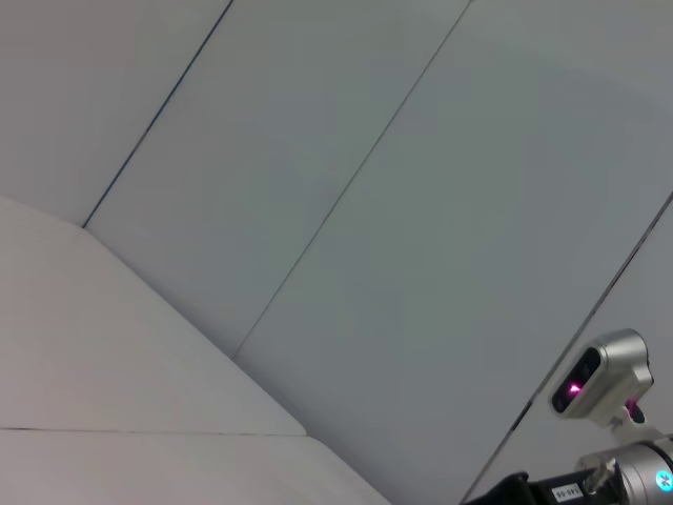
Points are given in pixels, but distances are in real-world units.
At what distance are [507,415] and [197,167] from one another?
0.641m

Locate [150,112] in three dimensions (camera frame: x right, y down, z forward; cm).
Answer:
(-31.7, -25.7, 114.4)

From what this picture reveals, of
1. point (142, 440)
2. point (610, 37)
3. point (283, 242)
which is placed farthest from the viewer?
point (283, 242)

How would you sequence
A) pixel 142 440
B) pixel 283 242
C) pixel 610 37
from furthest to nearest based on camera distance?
pixel 283 242, pixel 610 37, pixel 142 440

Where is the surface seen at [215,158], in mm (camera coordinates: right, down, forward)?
(-195, -168, 1092)

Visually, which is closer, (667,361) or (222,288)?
(667,361)

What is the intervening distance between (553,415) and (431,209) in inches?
12.52

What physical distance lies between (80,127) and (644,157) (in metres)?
0.843

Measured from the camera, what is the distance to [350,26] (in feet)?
3.417

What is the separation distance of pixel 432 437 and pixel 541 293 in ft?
0.772

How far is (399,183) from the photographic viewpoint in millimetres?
950

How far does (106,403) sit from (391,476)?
0.429 m

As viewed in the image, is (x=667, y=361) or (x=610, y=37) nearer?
(x=667, y=361)

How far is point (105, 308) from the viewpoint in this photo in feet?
2.669

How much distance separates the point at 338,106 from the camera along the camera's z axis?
102.1 centimetres

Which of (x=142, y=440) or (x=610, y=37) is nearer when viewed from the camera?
(x=142, y=440)

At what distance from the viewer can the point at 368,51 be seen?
102.0 cm

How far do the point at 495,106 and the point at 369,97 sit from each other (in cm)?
19.7

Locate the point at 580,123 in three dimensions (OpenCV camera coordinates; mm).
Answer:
(334, -178, 861)

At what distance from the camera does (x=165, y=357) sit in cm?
78.5

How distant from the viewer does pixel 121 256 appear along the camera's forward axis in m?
1.118

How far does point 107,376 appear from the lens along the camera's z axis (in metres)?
0.626

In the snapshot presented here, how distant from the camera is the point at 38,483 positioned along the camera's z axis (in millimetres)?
403
